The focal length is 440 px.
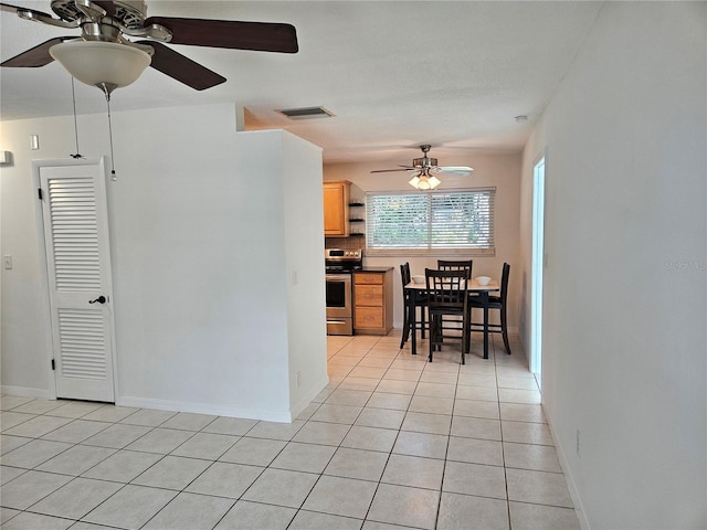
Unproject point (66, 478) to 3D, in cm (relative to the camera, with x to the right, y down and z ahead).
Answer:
(-173, 129, 265)

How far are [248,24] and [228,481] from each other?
7.78 ft

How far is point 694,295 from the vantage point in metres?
1.06

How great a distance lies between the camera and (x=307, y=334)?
372cm

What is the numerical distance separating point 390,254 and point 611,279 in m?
4.68

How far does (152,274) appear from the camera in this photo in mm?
3570

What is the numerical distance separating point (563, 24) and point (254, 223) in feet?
7.48

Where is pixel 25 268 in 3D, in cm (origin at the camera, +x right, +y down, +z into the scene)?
(-290, 3, 390)

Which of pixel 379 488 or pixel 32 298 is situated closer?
pixel 379 488

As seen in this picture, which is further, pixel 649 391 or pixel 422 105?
pixel 422 105

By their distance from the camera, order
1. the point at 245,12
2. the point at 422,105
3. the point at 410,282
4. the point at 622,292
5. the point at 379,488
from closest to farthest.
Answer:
1. the point at 622,292
2. the point at 245,12
3. the point at 379,488
4. the point at 422,105
5. the point at 410,282

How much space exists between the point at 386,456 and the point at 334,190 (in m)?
4.10

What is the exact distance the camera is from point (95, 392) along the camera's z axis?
12.5 ft

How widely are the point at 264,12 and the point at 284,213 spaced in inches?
60.9

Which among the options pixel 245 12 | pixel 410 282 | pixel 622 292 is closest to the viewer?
pixel 622 292

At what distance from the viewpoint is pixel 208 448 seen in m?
2.97

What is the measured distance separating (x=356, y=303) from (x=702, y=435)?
505 centimetres

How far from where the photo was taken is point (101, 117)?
11.7 feet

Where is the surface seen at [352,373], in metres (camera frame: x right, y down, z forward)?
(-0.01, 1.10, 4.44)

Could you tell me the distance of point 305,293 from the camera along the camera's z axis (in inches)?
145

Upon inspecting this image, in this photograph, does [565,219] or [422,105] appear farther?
[422,105]

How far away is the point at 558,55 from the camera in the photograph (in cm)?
241

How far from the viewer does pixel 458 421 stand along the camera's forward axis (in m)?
3.29
